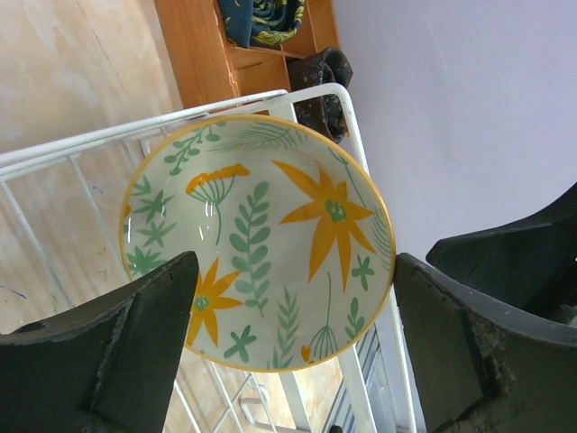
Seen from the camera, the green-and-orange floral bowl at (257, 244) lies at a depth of 0.188 metres.
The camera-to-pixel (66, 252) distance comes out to 0.182 metres.
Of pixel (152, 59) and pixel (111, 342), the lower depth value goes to pixel (111, 342).
